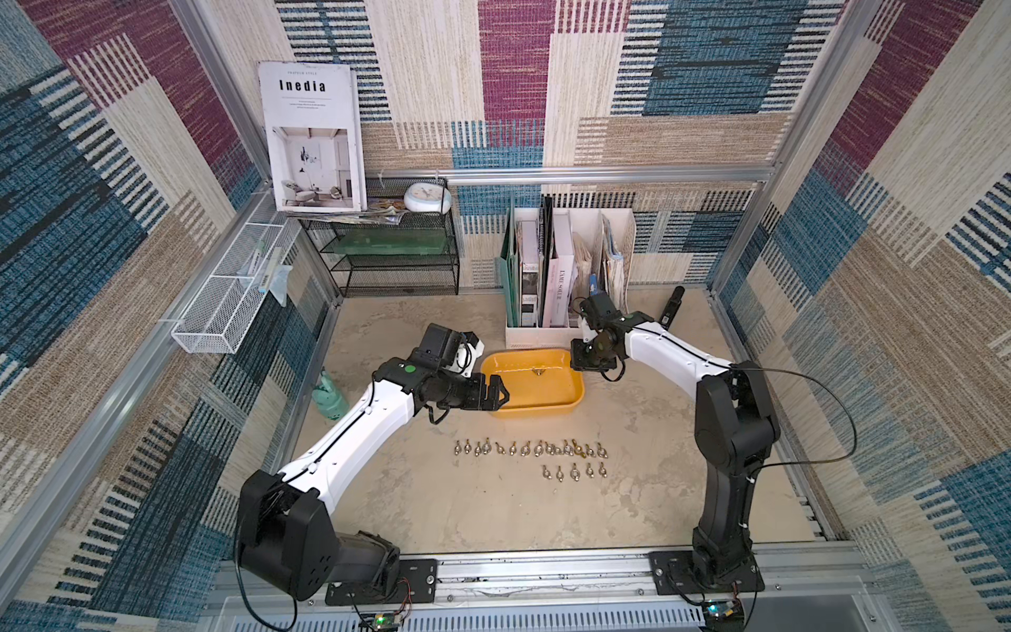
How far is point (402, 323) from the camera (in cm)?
116.4
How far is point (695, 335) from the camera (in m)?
1.134
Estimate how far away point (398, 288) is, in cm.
125.4
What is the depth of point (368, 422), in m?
0.505
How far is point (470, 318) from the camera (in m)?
1.166
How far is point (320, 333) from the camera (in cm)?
119.9
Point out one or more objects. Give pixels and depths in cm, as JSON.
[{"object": "black wire mesh shelf", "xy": [417, 254], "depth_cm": 94.7}, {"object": "green folder", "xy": [509, 259], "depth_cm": 86.4}]
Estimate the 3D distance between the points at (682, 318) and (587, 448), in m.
0.505
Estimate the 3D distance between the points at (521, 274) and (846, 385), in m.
0.705
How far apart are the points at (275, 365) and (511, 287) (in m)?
0.603
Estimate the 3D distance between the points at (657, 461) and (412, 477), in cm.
54.8
